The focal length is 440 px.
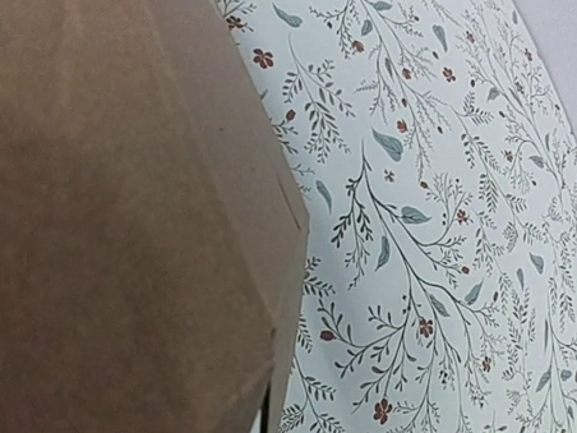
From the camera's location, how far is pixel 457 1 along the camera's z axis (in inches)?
17.23

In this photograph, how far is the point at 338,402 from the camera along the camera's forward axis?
288mm

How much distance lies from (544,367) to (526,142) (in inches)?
9.83

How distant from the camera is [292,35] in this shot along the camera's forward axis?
0.32m

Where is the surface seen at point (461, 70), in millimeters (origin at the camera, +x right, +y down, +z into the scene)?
(179, -150, 410)

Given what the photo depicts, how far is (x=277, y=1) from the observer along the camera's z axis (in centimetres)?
32.5

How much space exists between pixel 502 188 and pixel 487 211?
4.0 cm

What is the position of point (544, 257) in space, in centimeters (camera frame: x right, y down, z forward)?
(28.4, 4.1, 42.5)

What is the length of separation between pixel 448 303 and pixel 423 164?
11.9 centimetres

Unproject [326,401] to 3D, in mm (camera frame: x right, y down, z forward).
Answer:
(28, 128, 284)

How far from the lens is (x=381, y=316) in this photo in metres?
0.32

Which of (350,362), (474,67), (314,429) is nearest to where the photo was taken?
(314,429)

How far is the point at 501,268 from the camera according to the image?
1.267 ft

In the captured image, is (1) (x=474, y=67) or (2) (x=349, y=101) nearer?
(2) (x=349, y=101)

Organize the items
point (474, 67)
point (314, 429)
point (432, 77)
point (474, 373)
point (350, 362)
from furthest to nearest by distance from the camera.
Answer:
point (474, 67), point (432, 77), point (474, 373), point (350, 362), point (314, 429)

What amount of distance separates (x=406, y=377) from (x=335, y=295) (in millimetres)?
94

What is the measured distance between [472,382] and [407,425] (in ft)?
0.27

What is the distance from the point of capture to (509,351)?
37.7cm

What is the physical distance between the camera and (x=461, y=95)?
1.317 feet

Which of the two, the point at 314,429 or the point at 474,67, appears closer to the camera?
the point at 314,429

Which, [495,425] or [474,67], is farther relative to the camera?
[474,67]

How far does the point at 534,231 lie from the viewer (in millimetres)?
422

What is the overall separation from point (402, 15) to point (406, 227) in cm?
21.0
